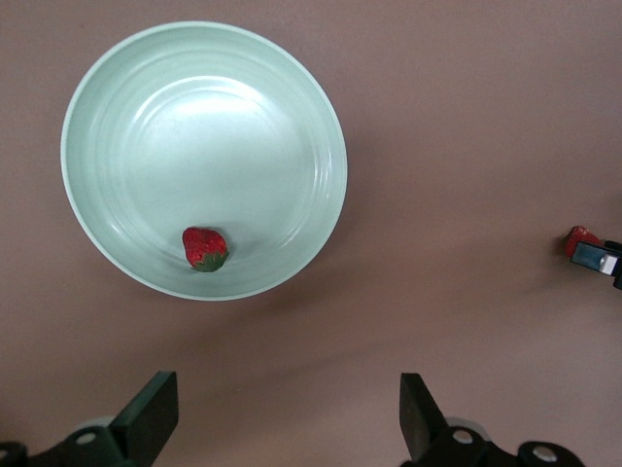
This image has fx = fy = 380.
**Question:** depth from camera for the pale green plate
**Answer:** 10.8 inches

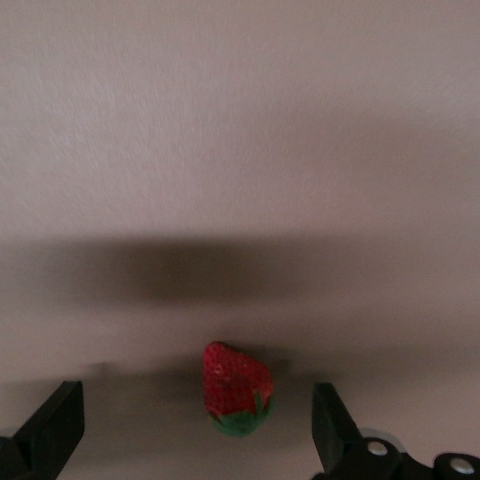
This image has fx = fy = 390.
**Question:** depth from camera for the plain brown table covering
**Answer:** 6.4 inches

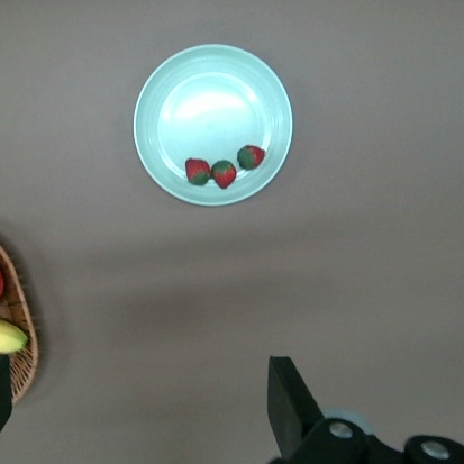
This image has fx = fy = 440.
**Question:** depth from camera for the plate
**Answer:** 21.9 inches

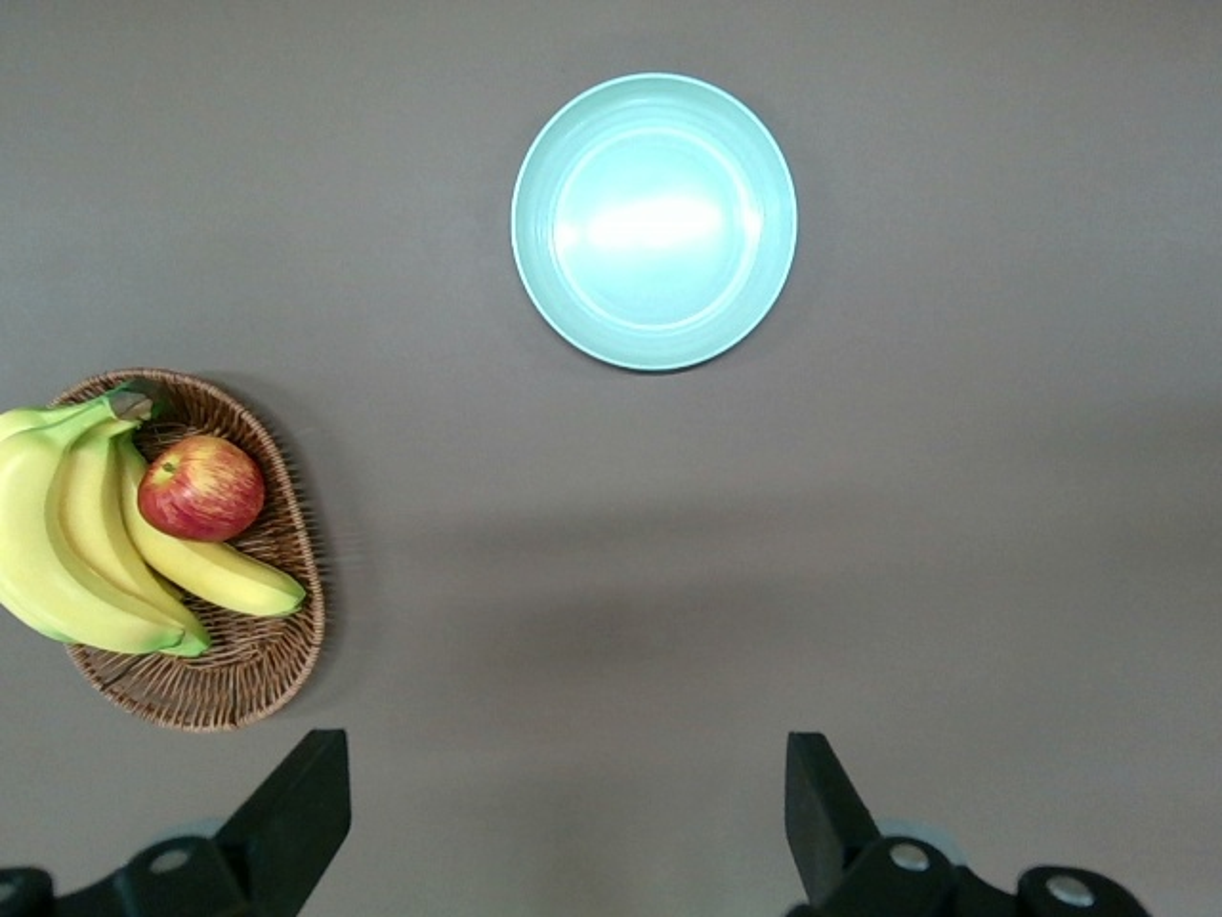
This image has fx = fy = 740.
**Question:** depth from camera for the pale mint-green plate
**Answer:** 20.7 inches

